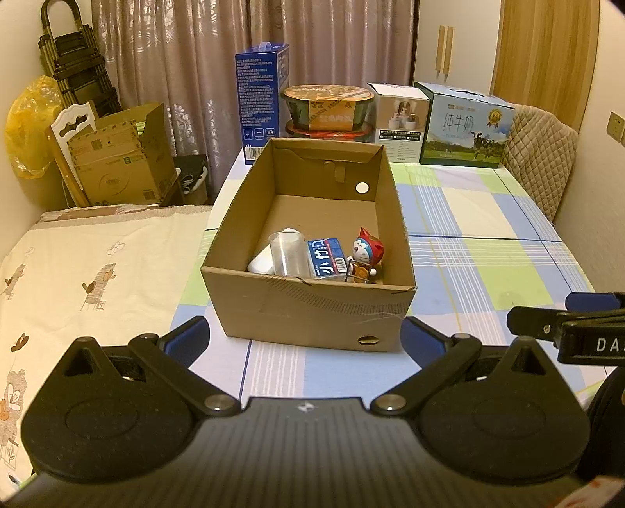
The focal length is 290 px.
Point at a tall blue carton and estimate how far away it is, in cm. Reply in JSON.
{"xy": [263, 66], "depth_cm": 52.0}
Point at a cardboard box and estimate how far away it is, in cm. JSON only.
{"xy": [300, 184], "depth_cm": 57.1}
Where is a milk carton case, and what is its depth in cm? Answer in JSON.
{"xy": [469, 126], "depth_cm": 62.2}
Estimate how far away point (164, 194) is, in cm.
118.8
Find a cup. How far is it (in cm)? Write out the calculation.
Pixel: (289, 249)
Edge pixels: (272, 257), (307, 253)
Span in the image = sqrt((307 - 272)^2 + (257 - 253)^2) = 35 px
Actual span ≈ 5.3 cm
Depth = focal length * actual span / span in the image = 290 * 5.3 / 35 = 43.9 cm
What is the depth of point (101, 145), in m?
0.927
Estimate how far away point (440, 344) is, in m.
0.096
